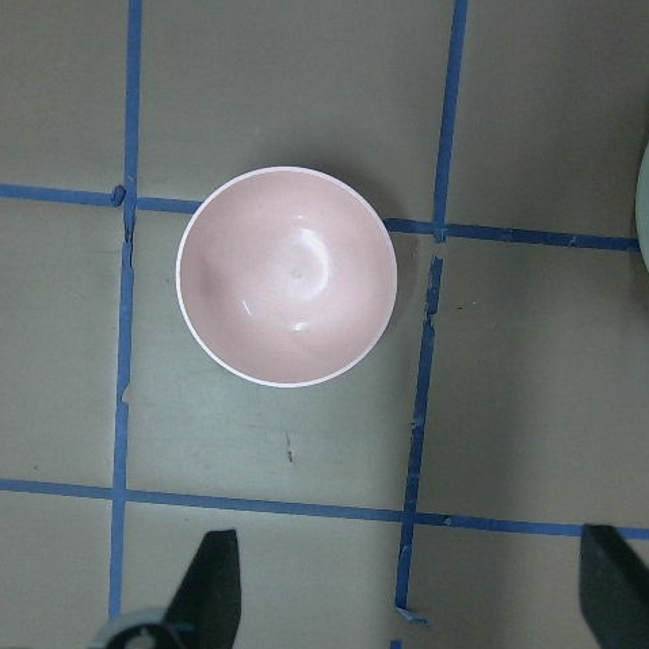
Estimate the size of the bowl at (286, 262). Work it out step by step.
True size: about 14.9 cm
Edge pixels: (176, 277), (396, 277)
Size in the image = 396 - 176 = 220 px
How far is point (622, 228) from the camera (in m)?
0.49
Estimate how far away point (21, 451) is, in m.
0.51
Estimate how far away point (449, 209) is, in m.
0.48
